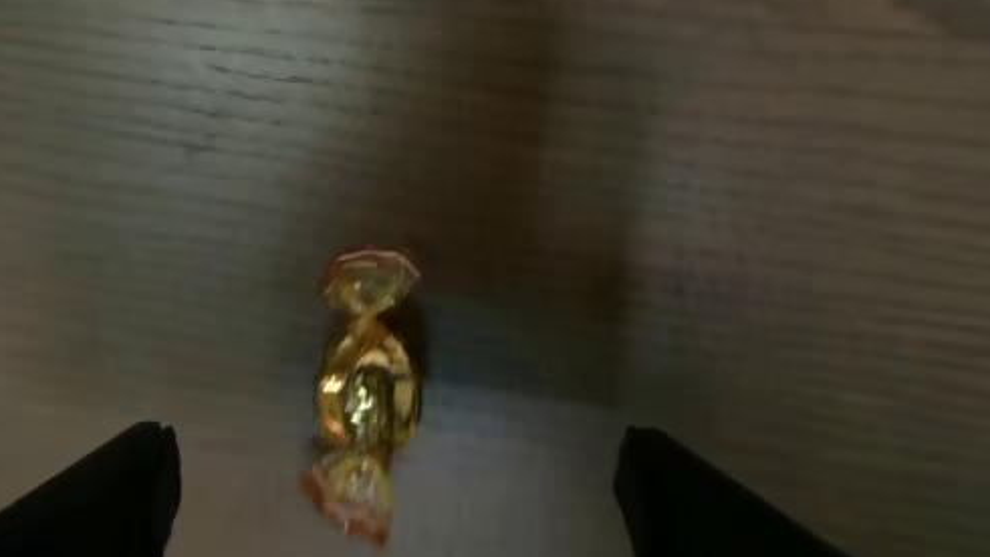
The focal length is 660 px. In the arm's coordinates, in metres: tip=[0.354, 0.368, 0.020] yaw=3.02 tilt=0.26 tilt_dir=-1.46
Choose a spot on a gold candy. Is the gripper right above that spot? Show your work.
Gold candy: pixel (365, 406)
Where the gripper would land: (415, 376)
Error right in the picture: about -0.007 m
Error up in the picture: about -0.005 m
Picture right, in the arm's axes = (cos(yaw), sin(yaw)) = (cos(3.02), sin(3.02)) = (-0.993, 0.121)
Picture up, in the arm's axes = (-sin(yaw), cos(yaw)) = (-0.121, -0.993)
Move = error right * picture right + error up * picture up = -0.007 * (-0.993, 0.121) + (-0.005) * (-0.121, -0.993) = (0.008, 0.004) m
Target = tip + move = (0.354, 0.368) + (0.008, 0.004) = (0.362, 0.372) m
Length of the move = sqrt(0.008^2 + 0.004^2) = 0.009 m
Lined up (within 0.02 m)? 0.009 < 0.02, so yes
